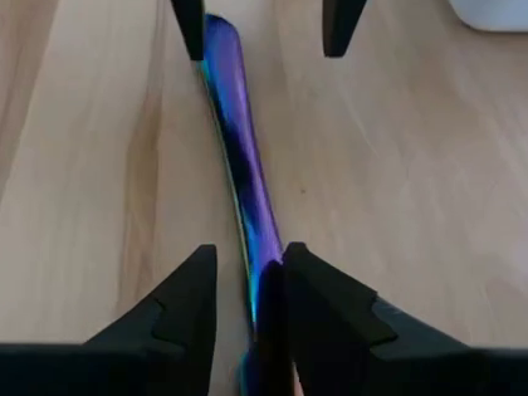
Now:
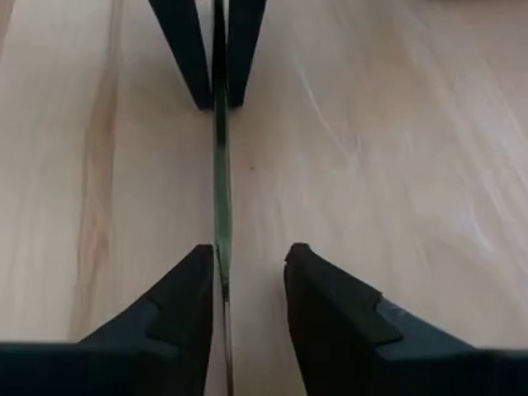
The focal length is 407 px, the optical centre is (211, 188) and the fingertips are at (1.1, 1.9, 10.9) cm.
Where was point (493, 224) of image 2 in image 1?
out of view
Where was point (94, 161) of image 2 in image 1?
[137, 177]
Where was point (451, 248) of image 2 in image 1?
[515, 291]
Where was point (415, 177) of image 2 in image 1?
[471, 214]
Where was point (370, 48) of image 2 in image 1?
[415, 80]
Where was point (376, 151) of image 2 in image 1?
[429, 183]
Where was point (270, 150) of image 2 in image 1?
[321, 175]
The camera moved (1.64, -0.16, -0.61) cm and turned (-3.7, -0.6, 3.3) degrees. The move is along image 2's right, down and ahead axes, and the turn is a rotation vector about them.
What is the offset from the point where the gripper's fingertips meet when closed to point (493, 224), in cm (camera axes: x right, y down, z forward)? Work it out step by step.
Same point in image 1: out of view, so can't triangulate
Depth ≈ 12.2 cm
Right of the camera = (x - centre x) × depth / focal length = (493 - 211) × 12.2 / 407 = 8.5 cm
Down from the camera = (y - centre y) × depth / focal length = (224 - 188) × 12.2 / 407 = 1.1 cm
From the fingertips = (right, down, depth) - fingertips = (8.5, 1.1, 12.2) - (1.1, 1.9, 10.9) = (7.4, -0.8, 1.3) cm
Would closing now pinch that exact spot? no
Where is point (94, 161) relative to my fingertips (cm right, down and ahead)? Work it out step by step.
Same point in image 1: (137, 177)
Lens distortion: small
Corrected for the turn = (137, 177) rotated by (3.7, 0.6, -3.3) degrees = (140, 155)
Disparity in x = 140 - 94 = 46 px
Pixels from centre = 140 - 211 = -71 px
Depth = (focal length × move right - pixels from centre × move ahead) / disparity = (407 × 1.64 - (-71) × (-0.61)) / 46 = (667.48 - 43.31) / 46 = 624.17 / 46 = 13.6 cm
Right of the camera = (x - centre x) × depth / focal length = (94 - 211) × 13.6 / 407 = -3.9 cm
Down from the camera = (y - centre y) × depth / focal length = (161 - 188) × 13.6 / 407 = -0.9 cm
From the fingertips = (right, down, depth) - fingertips = (-3.9, -0.9, 13.6) - (1.1, 1.9, 10.9) = (-5.0, -2.8, 2.7) cm
Would closing now pinch that exact spot? no
